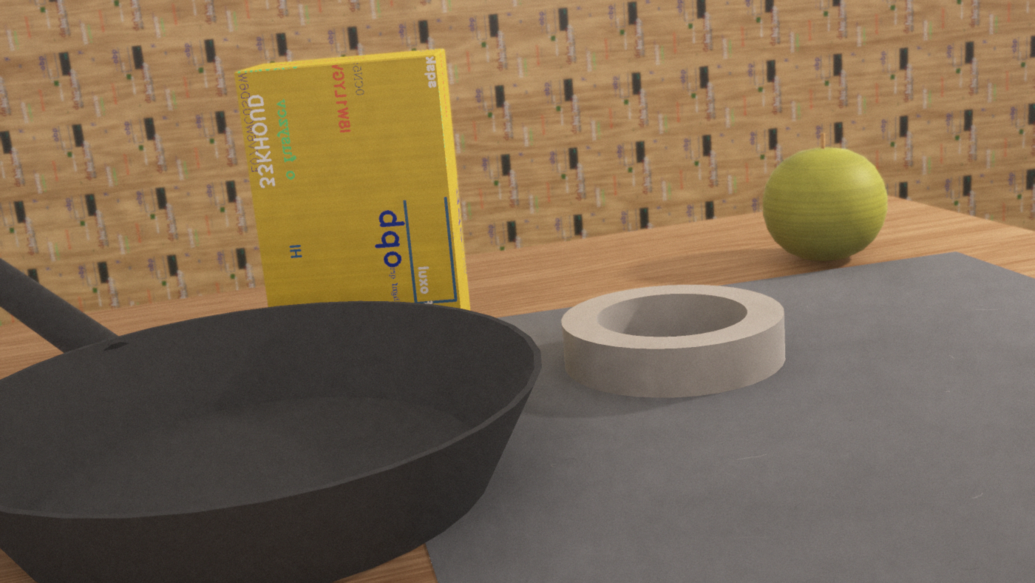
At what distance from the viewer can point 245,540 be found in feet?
1.182

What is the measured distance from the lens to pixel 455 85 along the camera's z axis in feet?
11.804

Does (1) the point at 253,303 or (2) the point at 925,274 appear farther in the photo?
(1) the point at 253,303

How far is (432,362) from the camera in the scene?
542 mm

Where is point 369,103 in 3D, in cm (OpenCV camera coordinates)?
(-7.4, -9.4, 57.2)

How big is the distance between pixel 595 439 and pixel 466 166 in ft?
10.541

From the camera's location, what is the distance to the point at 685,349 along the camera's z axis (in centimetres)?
52.5

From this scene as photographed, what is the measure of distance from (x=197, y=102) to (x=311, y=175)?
10.294 ft

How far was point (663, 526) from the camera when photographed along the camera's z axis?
1.341 ft

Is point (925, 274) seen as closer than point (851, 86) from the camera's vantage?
Yes

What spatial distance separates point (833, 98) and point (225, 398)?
3430 millimetres

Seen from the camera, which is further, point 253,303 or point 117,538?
point 253,303

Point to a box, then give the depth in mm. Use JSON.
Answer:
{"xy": [355, 179], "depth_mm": 582}

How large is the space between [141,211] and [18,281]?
3.159 metres

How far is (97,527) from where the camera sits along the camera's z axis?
13.86 inches

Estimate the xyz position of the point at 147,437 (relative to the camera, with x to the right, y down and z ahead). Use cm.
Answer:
(-17.1, 6.8, 52.8)

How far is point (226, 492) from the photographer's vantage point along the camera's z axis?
0.460 m

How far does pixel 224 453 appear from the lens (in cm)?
50.1
